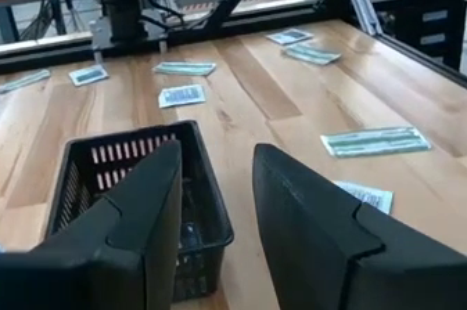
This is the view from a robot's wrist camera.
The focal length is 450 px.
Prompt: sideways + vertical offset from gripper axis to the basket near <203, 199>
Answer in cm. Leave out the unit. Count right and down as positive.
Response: 0.2, 13.3

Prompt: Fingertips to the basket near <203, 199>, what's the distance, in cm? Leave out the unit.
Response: 23.0

